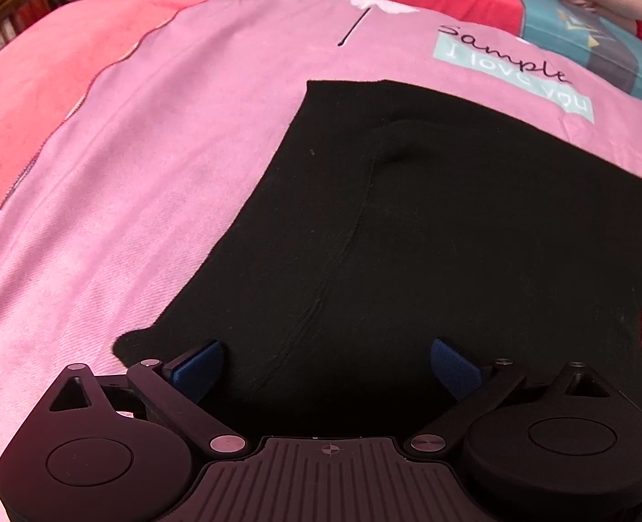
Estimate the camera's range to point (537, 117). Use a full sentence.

Looking through the camera, point (537, 117) is about 0.240 meters away.

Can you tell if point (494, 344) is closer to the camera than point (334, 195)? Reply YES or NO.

YES

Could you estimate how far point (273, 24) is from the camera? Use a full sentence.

The scene depth at point (273, 24) is 0.286 meters.

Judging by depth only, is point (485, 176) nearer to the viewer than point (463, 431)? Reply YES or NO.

NO

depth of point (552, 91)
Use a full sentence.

Relative to the camera, point (552, 91) sits at a depth of 0.257 meters.

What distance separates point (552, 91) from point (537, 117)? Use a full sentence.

distance from point (552, 91) to point (537, 117) is roughly 0.067 meters

